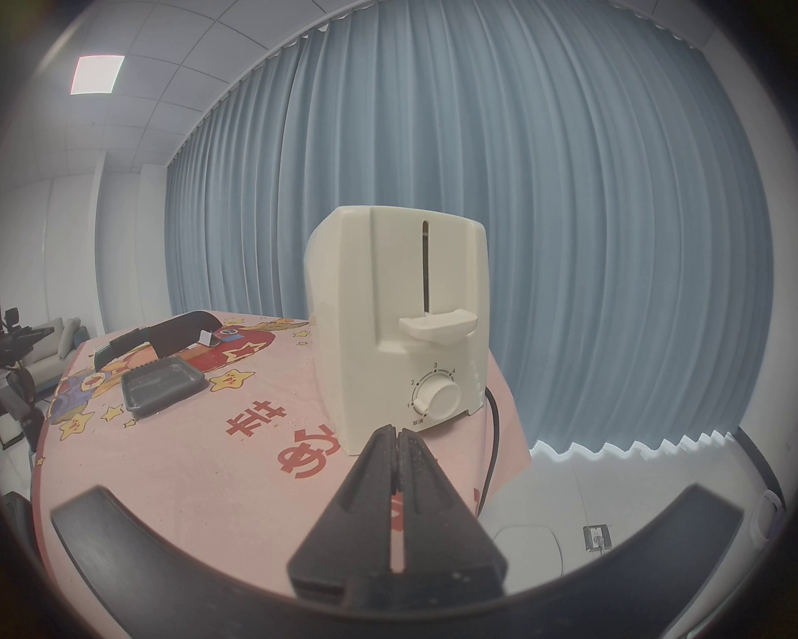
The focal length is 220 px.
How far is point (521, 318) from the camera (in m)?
0.823
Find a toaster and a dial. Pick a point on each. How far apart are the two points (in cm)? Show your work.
Toaster: pixel (395, 280), depth ≈ 12.4 cm
Dial: pixel (436, 400), depth ≈ 13.2 cm
Difference in the image plane ≈ 7.9 cm
Depth difference = 13.2 - 12.4 = 0.8 cm
Straight-line distance = √(difference in the image plane² + depth difference²) = √(7.9² + 0.8²) = 7.9 cm
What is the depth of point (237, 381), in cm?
22.8
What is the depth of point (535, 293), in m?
0.794
